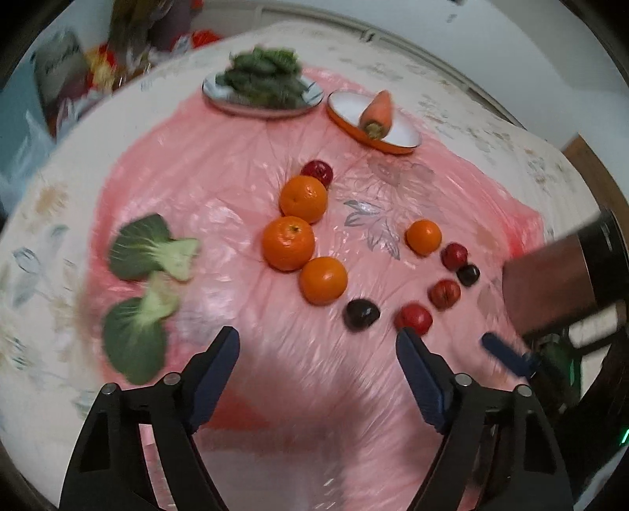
Tell me the depth offset from the point at (228, 280) to the point at (439, 323). 39 millimetres.
Which sits in front relative to the camera, the point at (337, 309) or the point at (257, 348)? The point at (257, 348).
What's the range from the camera to the point at (323, 320)? 185 millimetres.
Distance from camera: which is greater, the point at (295, 88) or the point at (359, 425)? The point at (295, 88).
Next, the distance between the point at (257, 348) and the point at (323, 320). 55 millimetres.
